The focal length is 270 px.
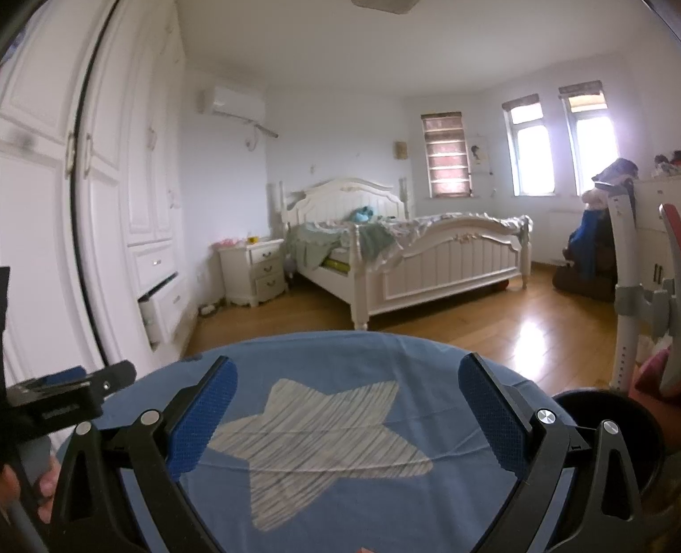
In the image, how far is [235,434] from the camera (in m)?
0.236

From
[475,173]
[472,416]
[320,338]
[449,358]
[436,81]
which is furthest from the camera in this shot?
[475,173]

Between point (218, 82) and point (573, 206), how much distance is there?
4361 millimetres

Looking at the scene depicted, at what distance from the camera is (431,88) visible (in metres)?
3.315

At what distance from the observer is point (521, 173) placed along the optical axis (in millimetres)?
3054

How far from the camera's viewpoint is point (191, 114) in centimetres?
214.8

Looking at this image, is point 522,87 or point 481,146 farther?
point 481,146

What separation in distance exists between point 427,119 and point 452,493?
15.429 ft

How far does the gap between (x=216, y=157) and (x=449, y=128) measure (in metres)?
3.410

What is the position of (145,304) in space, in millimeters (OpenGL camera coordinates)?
(-861, -117, -984)

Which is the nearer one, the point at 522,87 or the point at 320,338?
the point at 320,338

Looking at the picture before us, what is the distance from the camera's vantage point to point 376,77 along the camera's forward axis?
120.67 inches

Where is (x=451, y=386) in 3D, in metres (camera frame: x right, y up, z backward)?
(0.126, -0.124, -0.275)

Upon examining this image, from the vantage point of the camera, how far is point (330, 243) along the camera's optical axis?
2.116 meters

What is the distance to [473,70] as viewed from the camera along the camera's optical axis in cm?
257.1

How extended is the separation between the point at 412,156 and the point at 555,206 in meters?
2.302

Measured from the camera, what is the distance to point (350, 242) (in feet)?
5.102

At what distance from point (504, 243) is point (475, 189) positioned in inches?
79.16

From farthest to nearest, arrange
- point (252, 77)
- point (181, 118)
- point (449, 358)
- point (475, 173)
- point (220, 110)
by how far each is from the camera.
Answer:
point (475, 173)
point (252, 77)
point (220, 110)
point (181, 118)
point (449, 358)

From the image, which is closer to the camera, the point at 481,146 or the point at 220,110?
the point at 220,110

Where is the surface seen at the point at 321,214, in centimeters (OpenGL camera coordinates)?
(-25.4, 82.0, -353.9)

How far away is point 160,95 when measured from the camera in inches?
47.79

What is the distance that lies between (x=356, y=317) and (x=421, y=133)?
3.538 m
